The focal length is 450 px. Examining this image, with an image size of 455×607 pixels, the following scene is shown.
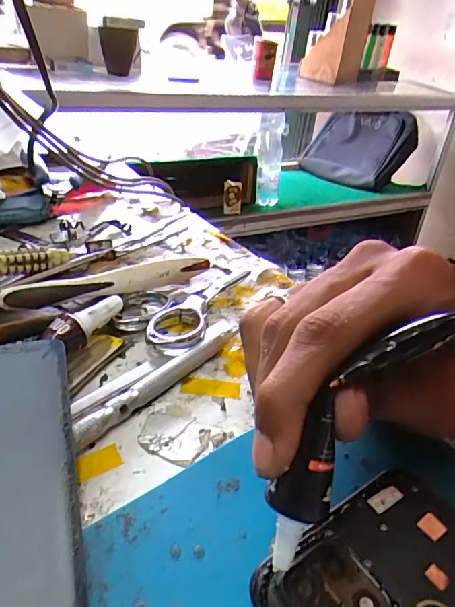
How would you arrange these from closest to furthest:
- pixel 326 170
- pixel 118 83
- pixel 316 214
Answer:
1. pixel 118 83
2. pixel 316 214
3. pixel 326 170

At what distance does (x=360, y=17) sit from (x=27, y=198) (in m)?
1.274

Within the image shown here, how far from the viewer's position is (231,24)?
1.877m

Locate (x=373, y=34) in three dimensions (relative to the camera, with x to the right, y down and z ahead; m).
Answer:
(0.431, -0.795, 1.336)

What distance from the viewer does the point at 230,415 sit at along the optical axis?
0.615 ft

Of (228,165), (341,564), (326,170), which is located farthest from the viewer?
(326,170)

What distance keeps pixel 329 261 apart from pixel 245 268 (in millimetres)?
1474

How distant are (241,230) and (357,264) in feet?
3.806

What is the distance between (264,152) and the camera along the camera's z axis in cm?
134.7

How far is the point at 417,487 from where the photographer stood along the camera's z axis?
6.17 inches

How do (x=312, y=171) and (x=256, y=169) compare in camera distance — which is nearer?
(x=256, y=169)

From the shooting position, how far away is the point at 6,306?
8.13 inches

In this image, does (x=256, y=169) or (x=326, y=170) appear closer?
(x=256, y=169)

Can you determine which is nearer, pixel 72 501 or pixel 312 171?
pixel 72 501

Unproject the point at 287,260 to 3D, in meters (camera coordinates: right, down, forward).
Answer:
(0.218, -0.159, 1.654)

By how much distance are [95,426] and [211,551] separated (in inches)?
2.42

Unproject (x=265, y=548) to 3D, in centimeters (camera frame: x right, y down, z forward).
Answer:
(1.2, 7.7, 14.2)

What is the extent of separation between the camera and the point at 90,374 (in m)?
0.197

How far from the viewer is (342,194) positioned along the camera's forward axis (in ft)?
4.964

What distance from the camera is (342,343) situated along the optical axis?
0.121 metres

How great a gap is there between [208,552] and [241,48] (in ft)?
7.536

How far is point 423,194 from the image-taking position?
61.22 inches
